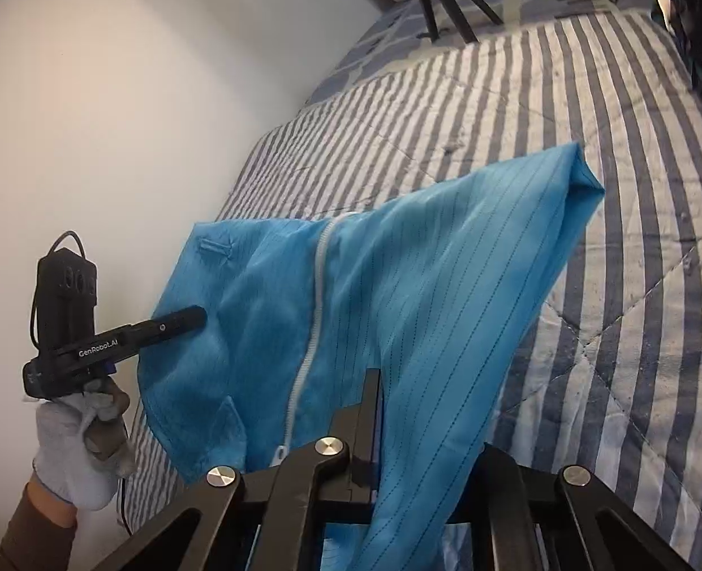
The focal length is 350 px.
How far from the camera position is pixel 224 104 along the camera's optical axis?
1.967 ft

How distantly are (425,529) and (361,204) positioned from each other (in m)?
0.287

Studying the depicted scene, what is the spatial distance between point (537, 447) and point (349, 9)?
3.628 feet

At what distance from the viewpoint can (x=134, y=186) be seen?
0.484 m

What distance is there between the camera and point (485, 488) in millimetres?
59

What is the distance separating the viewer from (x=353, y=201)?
330 millimetres

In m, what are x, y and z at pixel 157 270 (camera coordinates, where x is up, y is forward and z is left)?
(0.024, 0.523, 0.327)

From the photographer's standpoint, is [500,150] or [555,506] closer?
[555,506]

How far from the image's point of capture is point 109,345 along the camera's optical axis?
0.223 metres

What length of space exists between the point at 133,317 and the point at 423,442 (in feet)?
1.825

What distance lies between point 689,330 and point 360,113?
0.436 m

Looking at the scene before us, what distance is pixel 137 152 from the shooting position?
18.92 inches

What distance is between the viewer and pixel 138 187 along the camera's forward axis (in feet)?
1.609

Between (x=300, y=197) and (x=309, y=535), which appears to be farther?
(x=300, y=197)

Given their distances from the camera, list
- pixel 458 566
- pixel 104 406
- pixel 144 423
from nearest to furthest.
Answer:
1. pixel 458 566
2. pixel 104 406
3. pixel 144 423

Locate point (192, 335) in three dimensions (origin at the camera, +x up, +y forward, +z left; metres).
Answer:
(-0.037, 0.239, 0.119)

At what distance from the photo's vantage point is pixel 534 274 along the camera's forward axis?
0.079 metres

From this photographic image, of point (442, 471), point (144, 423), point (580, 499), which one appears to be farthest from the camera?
point (144, 423)

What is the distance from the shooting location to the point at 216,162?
1.958 feet

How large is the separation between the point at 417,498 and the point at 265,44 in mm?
870

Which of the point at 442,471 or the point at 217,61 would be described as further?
the point at 217,61

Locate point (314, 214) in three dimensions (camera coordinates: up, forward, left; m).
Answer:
(0.075, 0.366, 0.039)
